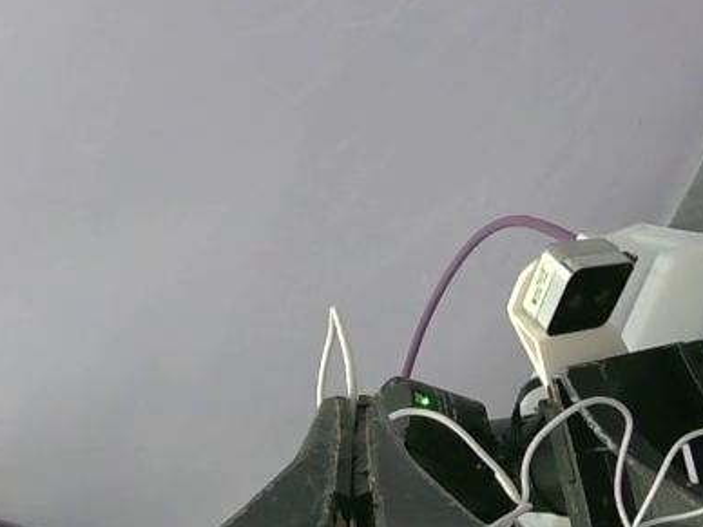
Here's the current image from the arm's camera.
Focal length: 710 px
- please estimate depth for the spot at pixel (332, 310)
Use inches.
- The camera is 30.8 inches from the spot at pixel (332, 310).
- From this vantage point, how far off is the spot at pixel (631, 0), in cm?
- Roughly 78.3 centimeters.
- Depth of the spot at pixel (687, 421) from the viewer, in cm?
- Roughly 32.9 centimeters.
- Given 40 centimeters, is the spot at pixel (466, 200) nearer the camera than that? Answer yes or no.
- no
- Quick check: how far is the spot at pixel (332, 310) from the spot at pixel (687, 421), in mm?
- The distance is about 488 millimeters.
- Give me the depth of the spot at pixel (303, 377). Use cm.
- The depth is 81.3 centimeters.
